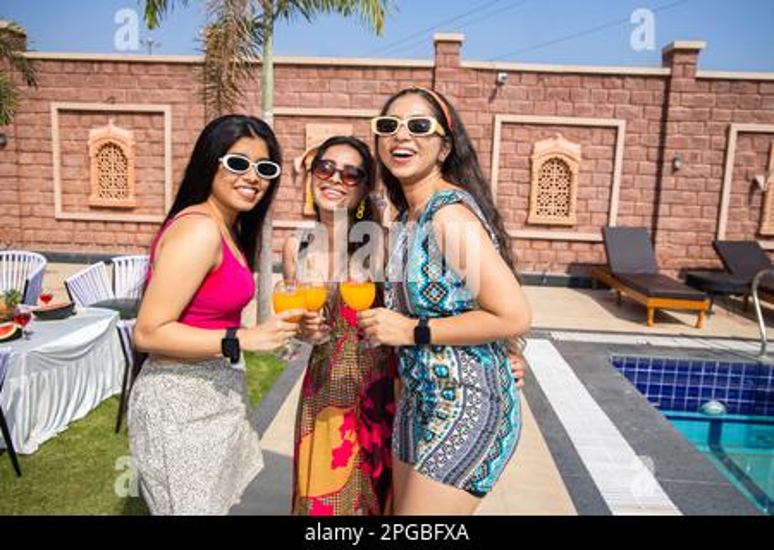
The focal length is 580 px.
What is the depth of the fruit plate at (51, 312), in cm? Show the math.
Edge pixels: (32, 313), (75, 307)
True size ≈ 32.4 cm
Size in pixels = √((75 - 32)² + (313 - 307)²) = 43 px
Depth = focal length · true size / size in pixels = 580 · 32.4 / 43 = 437.0 cm
